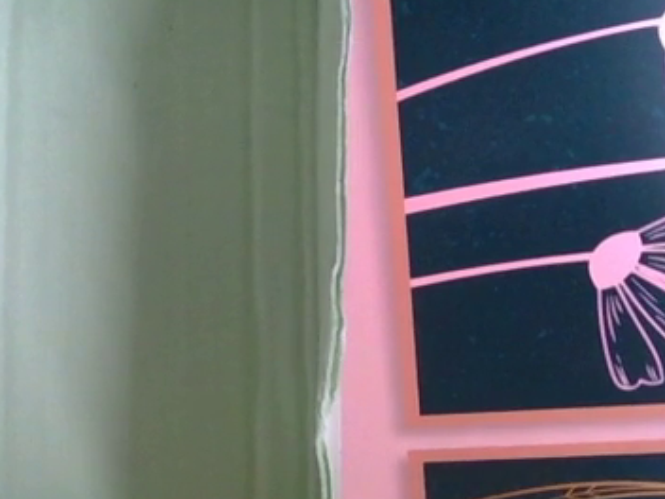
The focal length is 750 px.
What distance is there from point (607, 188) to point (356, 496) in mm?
297

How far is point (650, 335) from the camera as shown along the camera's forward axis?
515mm

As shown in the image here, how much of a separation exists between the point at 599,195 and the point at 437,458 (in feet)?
0.750

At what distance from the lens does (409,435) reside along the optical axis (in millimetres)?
557

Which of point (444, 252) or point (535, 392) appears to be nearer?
point (444, 252)

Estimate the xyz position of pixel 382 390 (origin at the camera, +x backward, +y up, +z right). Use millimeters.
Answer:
(-543, -103, 36)

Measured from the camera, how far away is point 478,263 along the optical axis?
503 mm

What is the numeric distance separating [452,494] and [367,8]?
0.365 meters

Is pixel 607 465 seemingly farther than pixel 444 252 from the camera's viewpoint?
Yes

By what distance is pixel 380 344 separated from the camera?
0.528 m

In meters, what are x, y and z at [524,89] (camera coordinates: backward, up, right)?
(-0.458, 0.096, 0.116)

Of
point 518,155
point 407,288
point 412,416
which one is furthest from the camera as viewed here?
point 412,416

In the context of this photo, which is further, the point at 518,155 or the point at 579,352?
the point at 579,352

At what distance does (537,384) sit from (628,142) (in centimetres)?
18.0

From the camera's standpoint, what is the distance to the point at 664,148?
0.467 m

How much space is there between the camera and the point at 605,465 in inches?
21.93

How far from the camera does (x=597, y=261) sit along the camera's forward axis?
0.497 metres

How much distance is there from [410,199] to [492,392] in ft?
0.521

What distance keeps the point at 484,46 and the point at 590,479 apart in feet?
1.090

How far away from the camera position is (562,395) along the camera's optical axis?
0.537 meters

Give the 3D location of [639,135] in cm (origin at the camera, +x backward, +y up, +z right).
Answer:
(-46.5, 7.0, 18.9)

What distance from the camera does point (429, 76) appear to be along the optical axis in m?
0.458

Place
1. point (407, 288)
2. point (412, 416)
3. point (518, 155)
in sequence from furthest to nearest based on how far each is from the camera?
point (412, 416)
point (407, 288)
point (518, 155)
